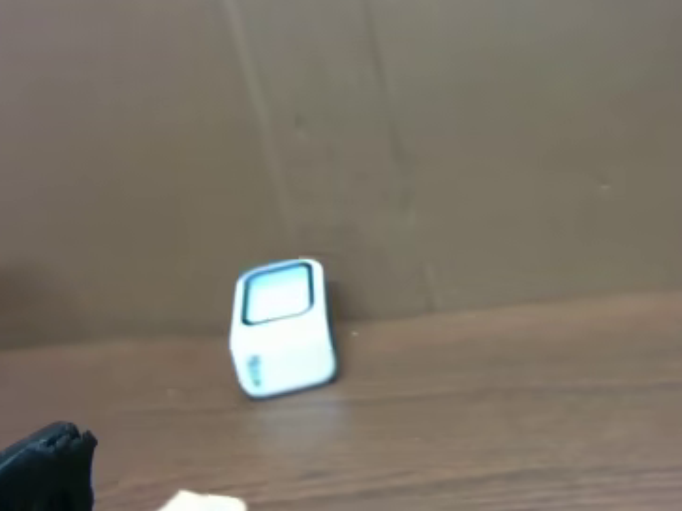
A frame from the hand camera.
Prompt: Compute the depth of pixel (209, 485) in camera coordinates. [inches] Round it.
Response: 19 inches

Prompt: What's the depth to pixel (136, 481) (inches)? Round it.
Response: 20 inches

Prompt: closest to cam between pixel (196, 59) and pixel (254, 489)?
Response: pixel (254, 489)

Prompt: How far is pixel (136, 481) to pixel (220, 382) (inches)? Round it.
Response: 6 inches

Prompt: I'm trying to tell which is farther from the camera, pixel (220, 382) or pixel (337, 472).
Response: pixel (220, 382)

